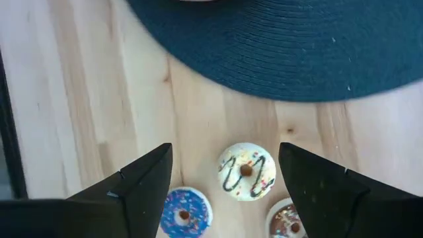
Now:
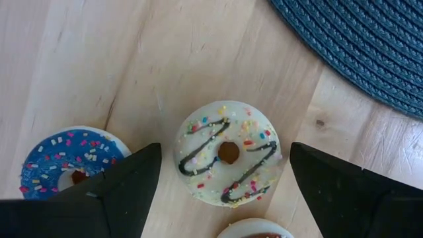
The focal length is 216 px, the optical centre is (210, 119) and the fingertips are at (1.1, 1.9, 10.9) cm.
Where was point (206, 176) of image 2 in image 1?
[238, 187]
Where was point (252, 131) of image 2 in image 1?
[248, 155]
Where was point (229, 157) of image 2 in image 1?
[247, 172]
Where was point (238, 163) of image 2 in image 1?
[252, 174]
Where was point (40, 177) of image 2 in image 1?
[167, 219]
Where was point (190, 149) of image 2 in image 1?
[224, 178]
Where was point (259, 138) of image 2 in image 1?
[253, 158]
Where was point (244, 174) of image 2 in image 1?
[256, 178]
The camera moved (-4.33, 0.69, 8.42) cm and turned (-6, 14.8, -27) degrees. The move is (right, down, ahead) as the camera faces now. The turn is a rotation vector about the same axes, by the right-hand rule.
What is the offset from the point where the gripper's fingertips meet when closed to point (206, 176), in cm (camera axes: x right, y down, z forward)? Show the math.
In image 1: (238, 187)
Lens distortion: small
Without the rotation = (238, 187) rotated by (6, -14.8, 27) degrees = (155, 157)
Shift in x = 155 - 206 = -51 px
Pixels from centre = 155 - 210 = -55 px
Depth = (focal length * move right - pixels from centre * move ahead) / shift = (216 * (-4.33) - (-55) * 8.42) / (-51) = (-935.28 - (-463.1)) / (-51) = -472.18 / (-51) = 9.3 cm
Right of the camera = (x - centre x) * depth / focal length = (206 - 210) * 9.3 / 216 = -0.2 cm
Down from the camera = (y - centre y) * depth / focal length = (176 - 119) * 9.3 / 216 = 2.5 cm
From the fingertips = (right, down, depth) - fingertips = (-0.2, 2.5, 9.3) - (1.1, 1.9, 10.9) = (-1.3, 0.6, -1.6) cm
Would closing now pinch that exact spot? yes
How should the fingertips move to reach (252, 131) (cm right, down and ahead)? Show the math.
In image 1: (248, 155)
Lens distortion: small
Without the rotation = (248, 155) rotated by (6, -14.8, 27) degrees = (179, 133)
Shift in x = 179 - 252 = -73 px
Pixels from centre = 179 - 210 = -31 px
Depth = (focal length * move right - pixels from centre * move ahead) / shift = (216 * (-4.33) - (-31) * 8.42) / (-73) = (-935.28 - (-261.02)) / (-73) = -674.26 / (-73) = 9.2 cm
Right of the camera = (x - centre x) * depth / focal length = (252 - 210) * 9.2 / 216 = 1.8 cm
Down from the camera = (y - centre y) * depth / focal length = (131 - 119) * 9.2 / 216 = 0.5 cm
From the fingertips = (right, down, depth) - fingertips = (1.8, 0.5, 9.2) - (1.1, 1.9, 10.9) = (0.7, -1.4, -1.7) cm
Would closing now pinch that exact spot? no
